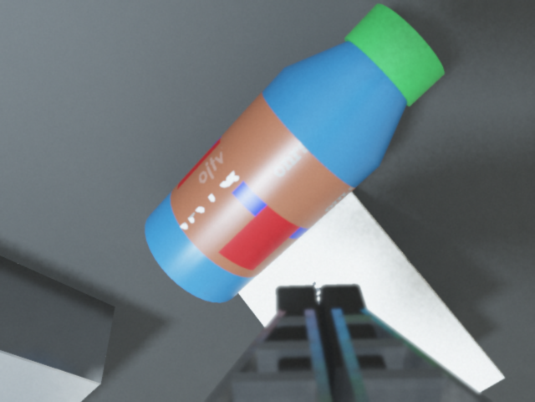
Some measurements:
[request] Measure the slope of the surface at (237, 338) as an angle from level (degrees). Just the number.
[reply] 0
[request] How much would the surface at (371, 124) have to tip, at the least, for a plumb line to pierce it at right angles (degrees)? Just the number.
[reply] 25
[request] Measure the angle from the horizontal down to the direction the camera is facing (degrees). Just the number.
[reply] 55
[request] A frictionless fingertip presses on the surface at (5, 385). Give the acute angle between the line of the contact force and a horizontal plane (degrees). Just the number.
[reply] 90
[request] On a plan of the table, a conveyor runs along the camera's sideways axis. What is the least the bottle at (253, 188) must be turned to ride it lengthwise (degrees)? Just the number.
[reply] 46
